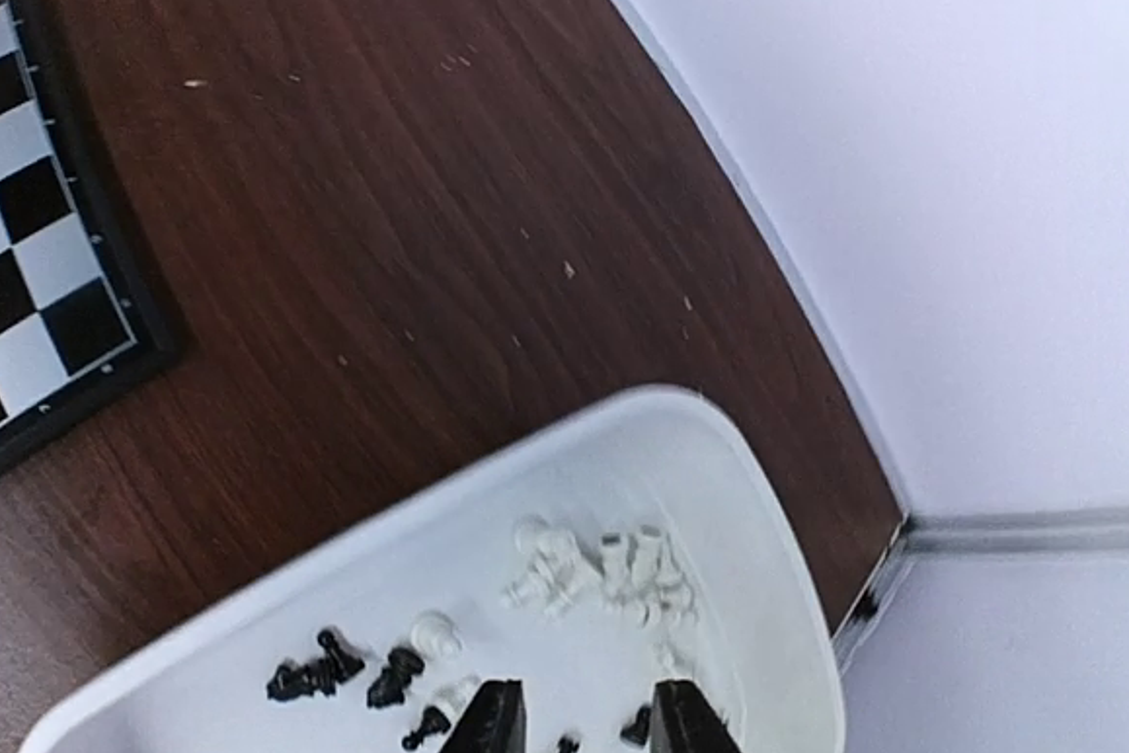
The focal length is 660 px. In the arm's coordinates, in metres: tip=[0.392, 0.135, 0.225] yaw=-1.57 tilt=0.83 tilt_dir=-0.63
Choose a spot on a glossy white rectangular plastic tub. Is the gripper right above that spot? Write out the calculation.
Glossy white rectangular plastic tub: at (170, 744)
Where the gripper would land: (327, 579)
Error right in the picture ~ -0.075 m
Error up in the picture ~ -0.077 m
Picture right, in the arm's axes = (cos(yaw), sin(yaw)) = (cos(-1.57), sin(-1.57)) = (0.001, -1.000)
Picture up, in the arm's axes = (-sin(yaw), cos(yaw)) = (1.000, 0.001)
Move = error right * picture right + error up * picture up = -0.075 * (0.001, -1.000) + (-0.077) * (1.000, 0.001) = (-0.077, 0.075) m
New position = tip + move = (0.392, 0.135) + (-0.077, 0.075) = (0.315, 0.210) m
Distance to move = sqrt((-0.077)**2 + 0.075**2) = 0.107 m
Lined up (within 0.02 m)? 0.107 >= 0.02, so no
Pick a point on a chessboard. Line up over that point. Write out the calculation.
Chessboard: at (53, 326)
Where the gripper would land: (327, 579)
Error right in the picture ~ -0.128 m
Error up in the picture ~ 0.096 m
Picture right, in the arm's axes = (cos(yaw), sin(yaw)) = (cos(-1.57), sin(-1.57)) = (0.001, -1.000)
Picture up, in the arm's axes = (-sin(yaw), cos(yaw)) = (1.000, 0.001)
Move = error right * picture right + error up * picture up = -0.128 * (0.001, -1.000) + 0.096 * (1.000, 0.001) = (0.096, 0.128) m
New position = tip + move = (0.392, 0.135) + (0.096, 0.128) = (0.488, 0.263) m
Distance to move = sqrt(0.096**2 + 0.128**2) = 0.160 m
Lined up to begin with (within 0.02 m)? 0.160 >= 0.02, so no
